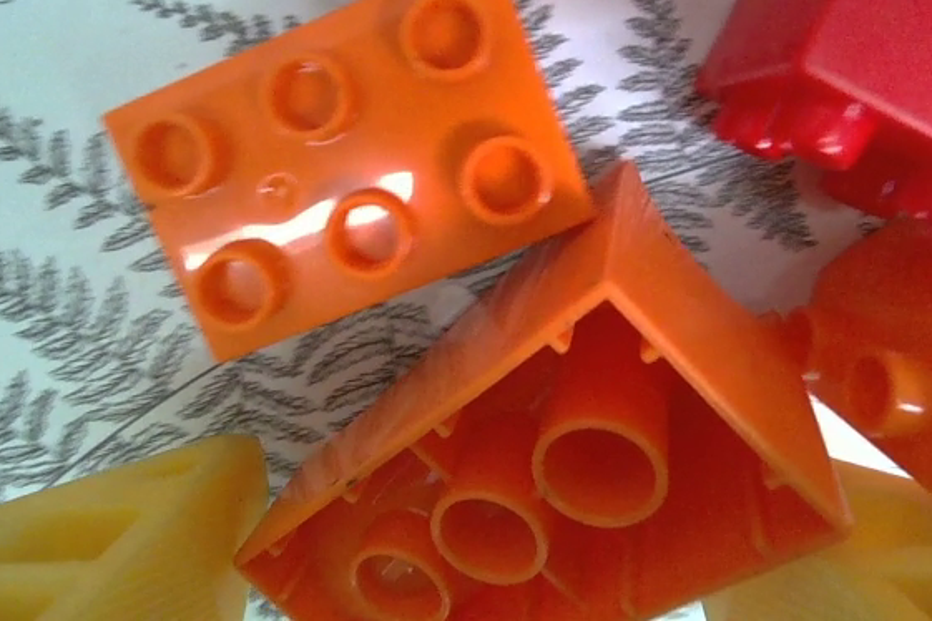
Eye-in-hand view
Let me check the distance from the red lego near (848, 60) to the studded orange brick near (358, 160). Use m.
The distance separating the red lego near (848, 60) and the studded orange brick near (358, 160) is roughly 0.048 metres.
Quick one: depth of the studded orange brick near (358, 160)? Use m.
The distance between the lens and the studded orange brick near (358, 160) is 0.071 metres.
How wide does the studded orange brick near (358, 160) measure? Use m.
The estimated width of the studded orange brick near (358, 160) is 0.031 metres.
